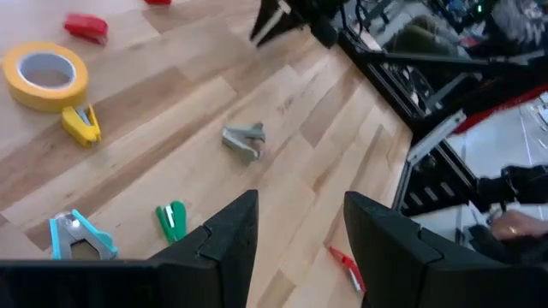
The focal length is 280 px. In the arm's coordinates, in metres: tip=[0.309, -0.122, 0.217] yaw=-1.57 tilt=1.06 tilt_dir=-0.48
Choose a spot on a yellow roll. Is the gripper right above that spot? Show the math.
Yellow roll: pixel (32, 58)
Where the gripper would land: (139, 270)
Error right in the image ~ -0.142 m
Error up in the image ~ 0.172 m
Image right, in the arm's axes = (cos(yaw), sin(yaw)) = (cos(-1.57), sin(-1.57)) = (0.001, -1.000)
Image up, in the arm's axes = (-sin(yaw), cos(yaw)) = (1.000, 0.001)
Move = error right * image right + error up * image up = -0.142 * (0.001, -1.000) + 0.172 * (1.000, 0.001) = (0.172, 0.142) m
Goal = tip + move = (0.309, -0.122) + (0.172, 0.142) = (0.481, 0.020) m
Distance to move = sqrt(0.172**2 + 0.142**2) = 0.223 m
Lined up (within 0.02 m)? 0.223 >= 0.02, so no
